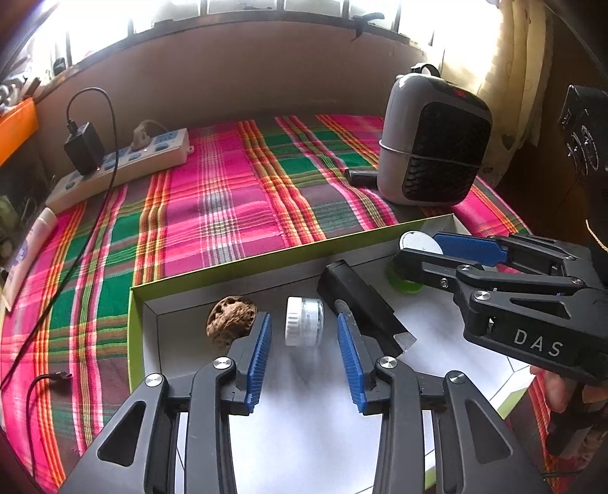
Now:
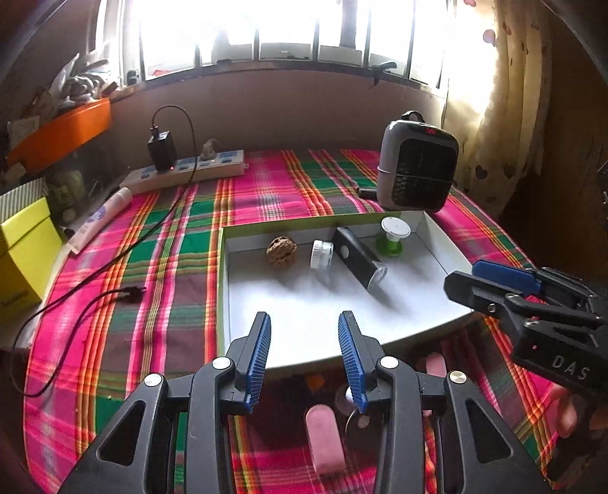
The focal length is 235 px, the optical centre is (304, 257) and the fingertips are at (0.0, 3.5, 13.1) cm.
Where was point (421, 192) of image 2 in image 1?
[442, 181]
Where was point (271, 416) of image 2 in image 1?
out of view
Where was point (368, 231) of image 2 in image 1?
[374, 253]
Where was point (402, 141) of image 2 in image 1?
[423, 106]
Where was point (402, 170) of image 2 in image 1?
[420, 149]
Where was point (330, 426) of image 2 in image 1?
out of view
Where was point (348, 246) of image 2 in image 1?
[347, 300]
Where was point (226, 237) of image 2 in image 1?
[146, 300]
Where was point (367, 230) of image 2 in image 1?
[373, 253]
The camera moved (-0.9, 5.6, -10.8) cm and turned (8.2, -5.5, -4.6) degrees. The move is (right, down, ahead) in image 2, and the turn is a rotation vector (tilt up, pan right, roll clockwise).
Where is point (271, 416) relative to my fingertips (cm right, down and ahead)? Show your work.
Match in image 1: out of view, so can't triangulate
Depth by eye ≈ 13.4 cm
Right of the camera ≈ -2.3 cm
Down from the camera ≈ 11.0 cm
Offset = (right, down, depth) - fingertips = (-2.3, 11.0, 13.4) - (0.0, 3.5, 13.1) = (-2.3, 7.5, 0.3) cm
Is that point where the fingertips would close? no
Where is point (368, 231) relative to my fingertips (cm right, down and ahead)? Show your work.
Match in image 1: (374, 253)
Lens distortion: small
With the camera's turn undone = (374, 253) rotated by (-8.2, 5.5, 4.6) degrees = (399, 294)
Disparity in y = 294 - 231 = 63 px
Pixels from centre = 294 - 257 = 37 px
Depth = (focal length × move down - pixels from centre × move ahead) / disparity = (235 × 5.6 - 37 × (-10.8)) / 63 = (1316 - (-399.6)) / 63 = 1715.6 / 63 = 27.2 cm
Right of the camera ≈ 7.8 cm
Down from the camera ≈ -3.2 cm
Offset = (right, down, depth) - fingertips = (7.8, -3.2, 27.2) - (0.0, 3.5, 13.1) = (7.8, -6.7, 14.1) cm
Is that point where the fingertips would close? no
